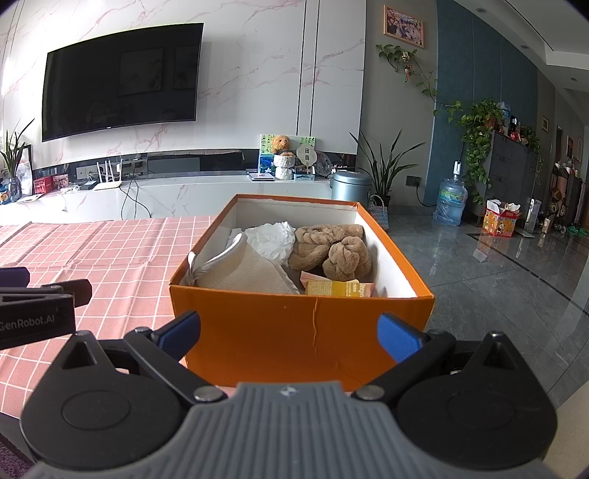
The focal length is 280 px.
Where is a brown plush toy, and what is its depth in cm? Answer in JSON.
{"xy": [348, 261], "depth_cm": 34.1}
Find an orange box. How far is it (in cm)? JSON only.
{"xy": [254, 338], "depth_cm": 21.3}
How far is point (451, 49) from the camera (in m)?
1.74
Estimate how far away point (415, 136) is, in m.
2.06
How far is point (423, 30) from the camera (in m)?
1.65
